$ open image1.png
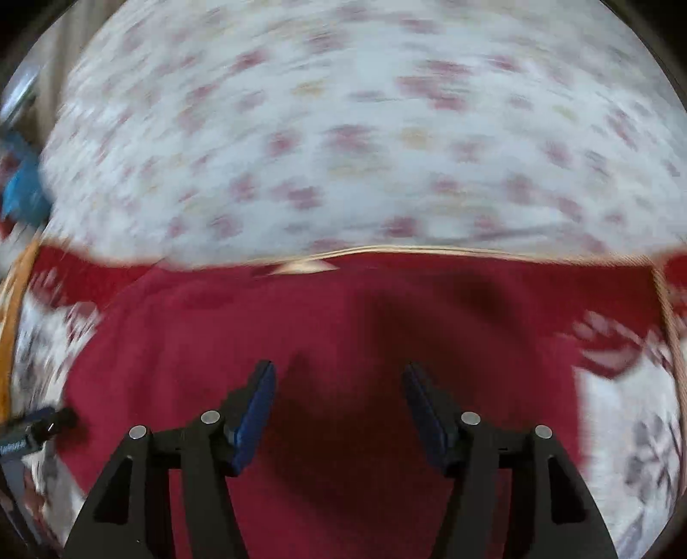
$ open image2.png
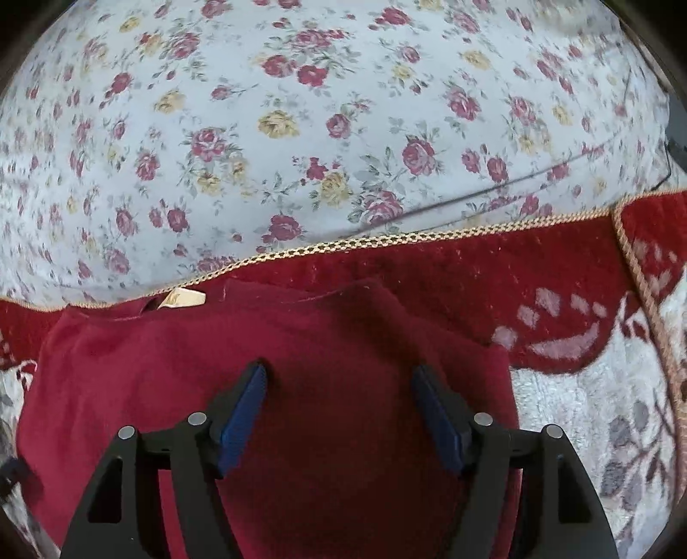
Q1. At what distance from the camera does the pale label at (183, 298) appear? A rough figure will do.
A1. About 18 cm from the camera.

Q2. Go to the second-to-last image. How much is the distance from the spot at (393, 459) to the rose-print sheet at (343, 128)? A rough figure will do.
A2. Close to 24 cm.

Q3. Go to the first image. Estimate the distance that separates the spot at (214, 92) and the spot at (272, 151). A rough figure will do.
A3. Around 11 cm, point to point.

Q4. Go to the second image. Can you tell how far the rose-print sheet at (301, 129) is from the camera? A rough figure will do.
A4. Looks like 16 cm.

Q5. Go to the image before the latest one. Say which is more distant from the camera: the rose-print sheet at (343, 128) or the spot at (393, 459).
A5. The rose-print sheet at (343, 128), it's more distant.

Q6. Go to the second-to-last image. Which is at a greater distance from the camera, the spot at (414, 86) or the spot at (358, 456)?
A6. The farther one is the spot at (414, 86).

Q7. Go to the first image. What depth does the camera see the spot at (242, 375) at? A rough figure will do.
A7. The depth is 16 cm.

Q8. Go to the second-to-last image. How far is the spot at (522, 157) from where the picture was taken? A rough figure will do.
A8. I'd estimate 17 cm.

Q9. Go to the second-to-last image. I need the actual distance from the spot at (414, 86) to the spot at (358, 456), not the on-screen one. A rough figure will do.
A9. I get 28 cm.

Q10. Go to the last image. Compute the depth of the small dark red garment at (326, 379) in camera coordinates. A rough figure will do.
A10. About 12 cm from the camera.

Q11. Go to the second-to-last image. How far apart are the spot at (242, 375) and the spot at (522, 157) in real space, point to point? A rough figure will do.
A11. It's about 29 cm.

